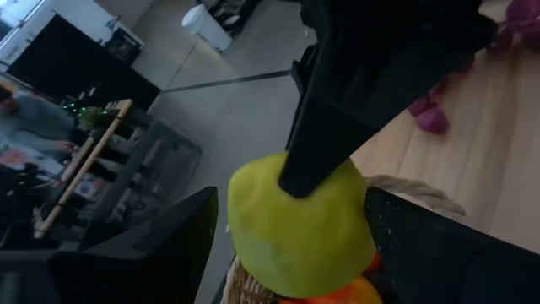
Starting from the current fingertip position, how should the arm move in the gripper frame to reach the yellow-green apple @ (x=294, y=228)? Tell me briefly. Should be 0.0 centimetres left, 1.4 centimetres down and 0.2 centimetres forward.
